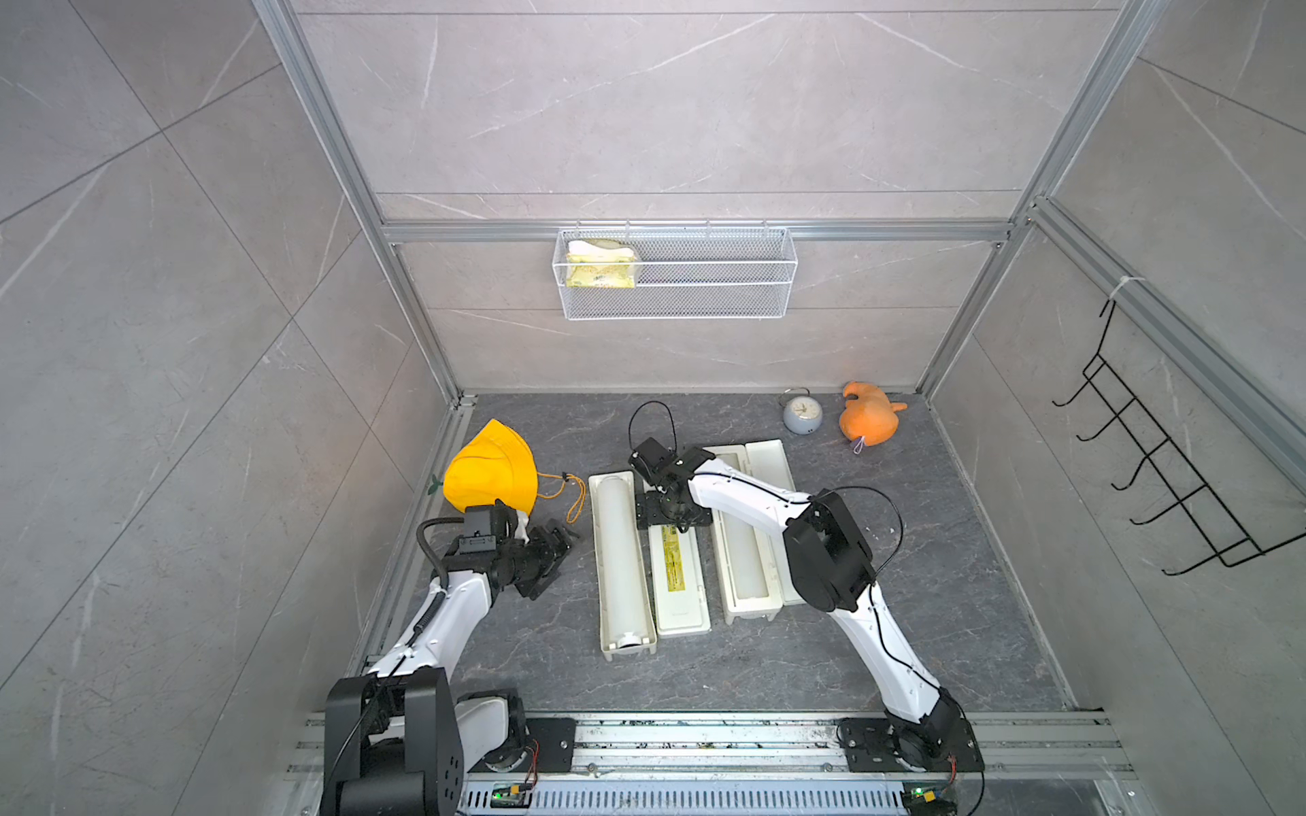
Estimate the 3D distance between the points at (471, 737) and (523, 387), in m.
0.861
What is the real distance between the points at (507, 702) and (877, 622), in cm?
49.0
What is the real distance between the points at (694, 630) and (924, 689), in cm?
35.5
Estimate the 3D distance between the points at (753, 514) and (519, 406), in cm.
75.0
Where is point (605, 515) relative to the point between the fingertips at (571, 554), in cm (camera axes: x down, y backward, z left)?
-5.7, -7.1, -5.1
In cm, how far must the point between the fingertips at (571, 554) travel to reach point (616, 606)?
12.1
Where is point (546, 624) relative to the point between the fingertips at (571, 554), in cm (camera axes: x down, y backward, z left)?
12.3, 0.3, 4.4
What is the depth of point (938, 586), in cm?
91.9
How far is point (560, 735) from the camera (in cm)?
76.7
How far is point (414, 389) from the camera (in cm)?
110.2
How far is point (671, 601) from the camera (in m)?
0.870
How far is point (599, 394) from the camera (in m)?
1.227
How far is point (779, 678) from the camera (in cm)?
81.7
